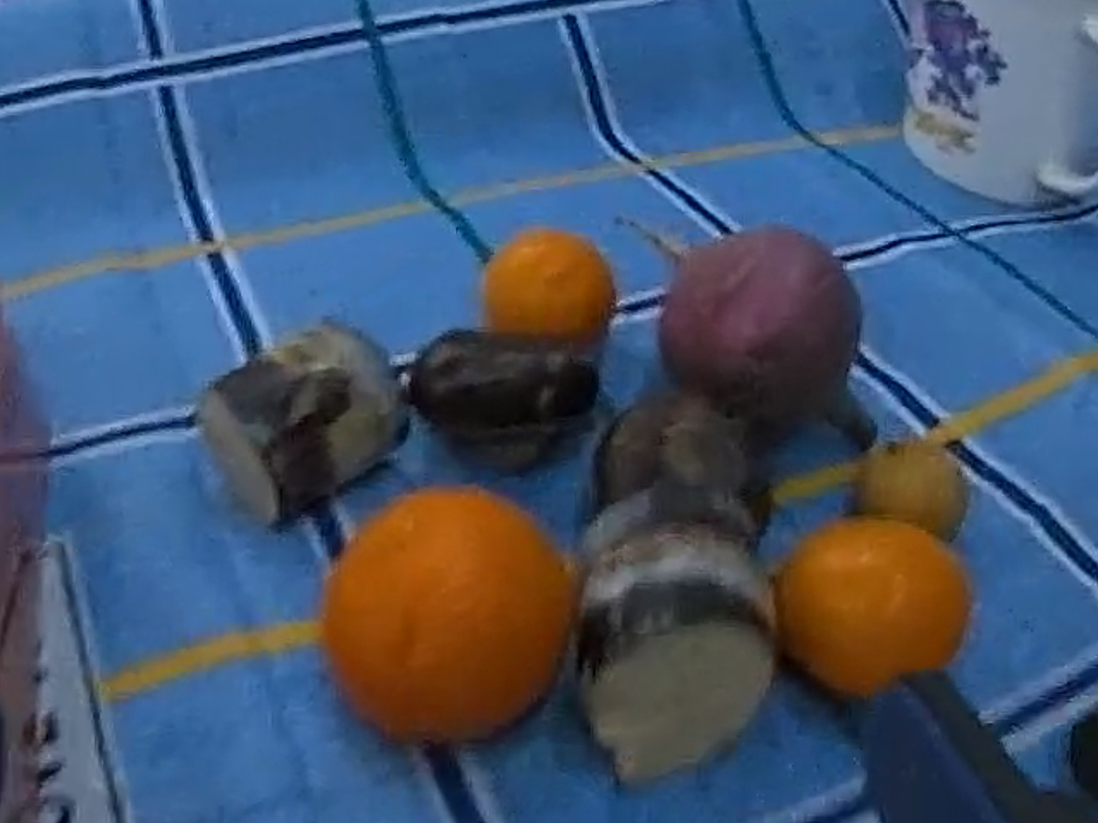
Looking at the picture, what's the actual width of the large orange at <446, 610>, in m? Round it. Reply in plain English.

My estimate is 0.05 m.

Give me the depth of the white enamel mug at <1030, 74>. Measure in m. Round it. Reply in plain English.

0.31 m from the camera.

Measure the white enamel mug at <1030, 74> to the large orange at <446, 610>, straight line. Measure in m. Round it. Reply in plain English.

It's about 0.29 m.

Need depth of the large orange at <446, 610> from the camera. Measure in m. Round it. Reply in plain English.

I'd estimate 0.18 m.

